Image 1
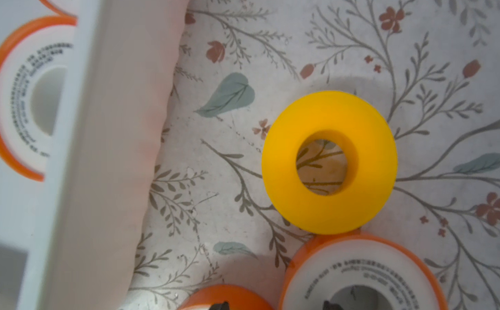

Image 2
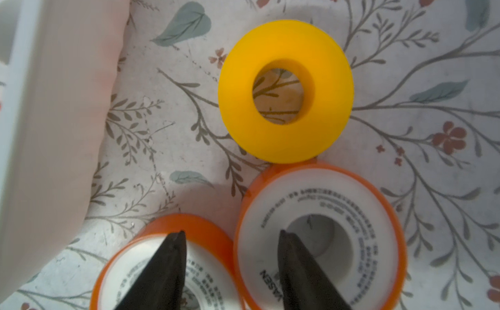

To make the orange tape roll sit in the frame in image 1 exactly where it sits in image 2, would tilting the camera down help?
yes
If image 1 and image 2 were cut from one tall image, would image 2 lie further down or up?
down
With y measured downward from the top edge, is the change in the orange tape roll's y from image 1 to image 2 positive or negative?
negative
